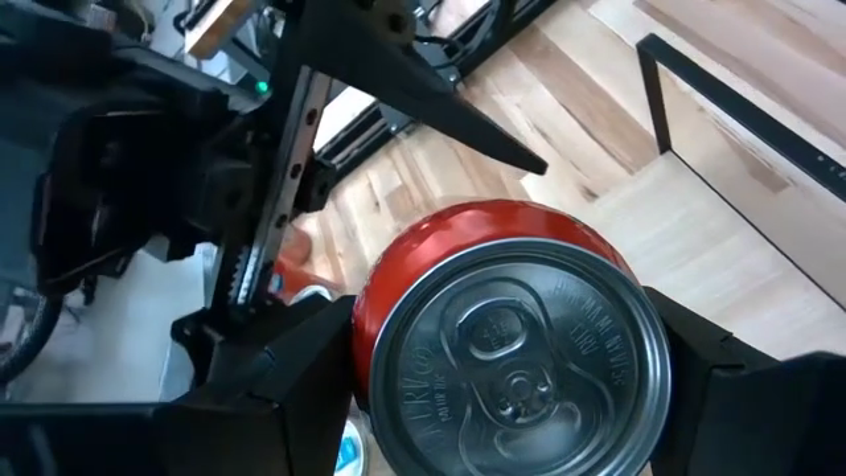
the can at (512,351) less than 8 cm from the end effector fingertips yes
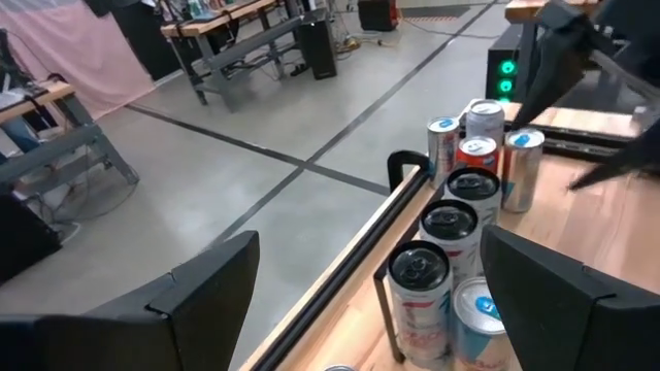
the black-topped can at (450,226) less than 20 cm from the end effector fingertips no
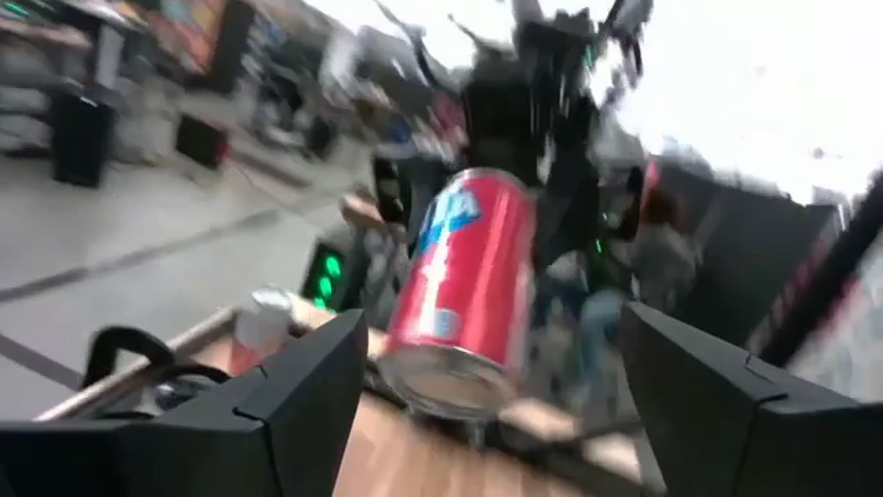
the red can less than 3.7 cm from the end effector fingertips no
